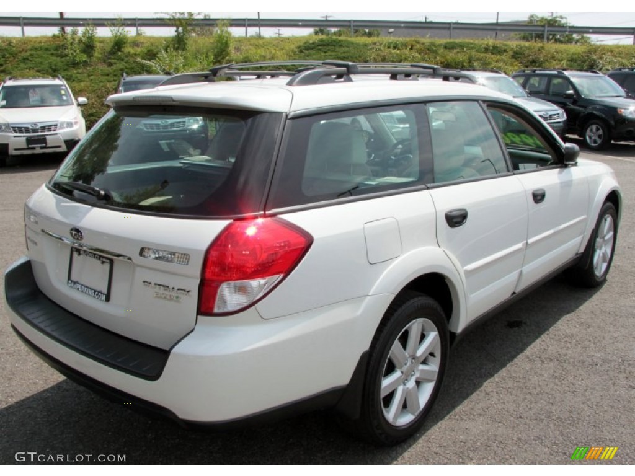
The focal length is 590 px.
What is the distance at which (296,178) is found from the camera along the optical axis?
244 cm

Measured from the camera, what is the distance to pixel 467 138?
3.44m

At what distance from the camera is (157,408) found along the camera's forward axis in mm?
2271

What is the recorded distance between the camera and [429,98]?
3207 millimetres

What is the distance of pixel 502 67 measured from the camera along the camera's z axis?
2703 cm

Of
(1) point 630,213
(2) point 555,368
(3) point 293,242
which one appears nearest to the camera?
(3) point 293,242

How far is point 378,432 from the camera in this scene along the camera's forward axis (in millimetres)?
2734

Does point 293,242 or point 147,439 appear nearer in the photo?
point 293,242

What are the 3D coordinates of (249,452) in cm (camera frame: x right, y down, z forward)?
(-33, 103, 282)

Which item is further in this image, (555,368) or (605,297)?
(605,297)

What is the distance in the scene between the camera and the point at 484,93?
3.66 metres

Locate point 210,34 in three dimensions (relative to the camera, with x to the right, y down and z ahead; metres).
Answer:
(-5.54, -10.56, 30.33)

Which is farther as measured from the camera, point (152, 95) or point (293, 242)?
point (152, 95)

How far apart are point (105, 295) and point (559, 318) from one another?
340 centimetres

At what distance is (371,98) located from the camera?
2.86 m

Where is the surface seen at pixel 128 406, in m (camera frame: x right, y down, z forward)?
(-0.76, 0.68, 2.36)

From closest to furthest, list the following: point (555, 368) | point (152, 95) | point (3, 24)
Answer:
point (152, 95)
point (555, 368)
point (3, 24)

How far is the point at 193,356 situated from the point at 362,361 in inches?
29.9

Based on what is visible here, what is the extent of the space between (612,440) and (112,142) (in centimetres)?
290

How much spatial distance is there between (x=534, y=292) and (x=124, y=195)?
371 cm

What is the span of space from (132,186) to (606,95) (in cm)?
1560

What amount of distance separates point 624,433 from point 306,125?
224 cm

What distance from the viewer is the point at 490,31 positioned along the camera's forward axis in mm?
38188
